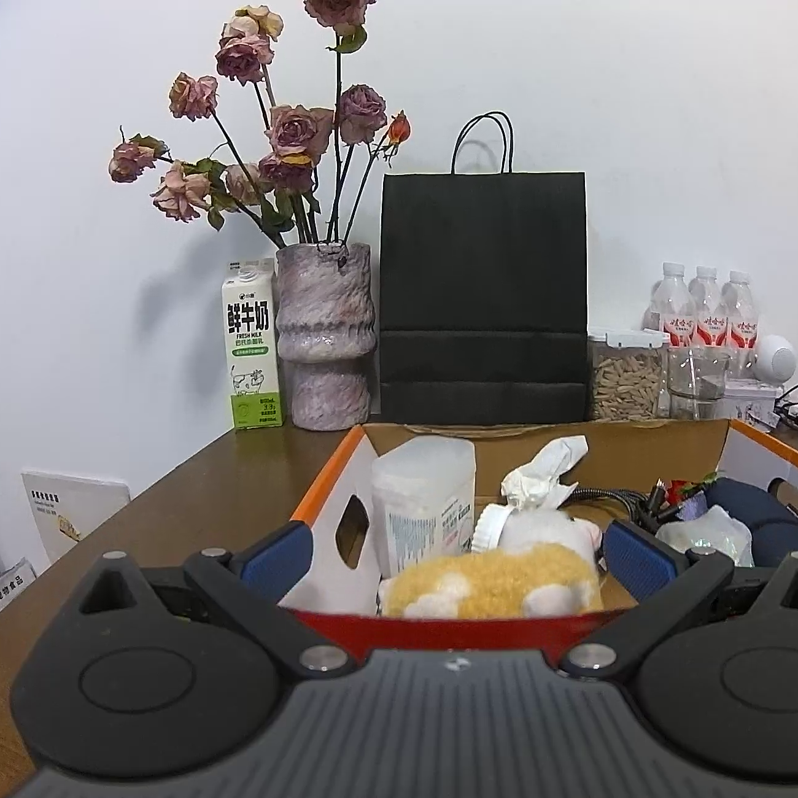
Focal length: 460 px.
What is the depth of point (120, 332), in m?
0.662
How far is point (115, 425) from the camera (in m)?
0.707
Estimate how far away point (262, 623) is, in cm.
6.6
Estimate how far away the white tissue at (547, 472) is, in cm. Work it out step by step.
True span ≈ 4.1 cm
Edge pixels: (535, 456), (567, 498)
Apparent span = √((567 − 535)² + (498 − 456)²) = 53 px
Distance = focal length × true span / apparent span = 460 × 4.1 / 53 = 35.6 cm
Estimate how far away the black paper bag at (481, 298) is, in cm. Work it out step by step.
True span ≈ 24.9 cm
Edge pixels: (380, 300), (585, 296)
Apparent span = √((585 − 380)² + (300 − 296)²) = 205 px
Distance = focal length × true span / apparent span = 460 × 24.9 / 205 = 55.9 cm
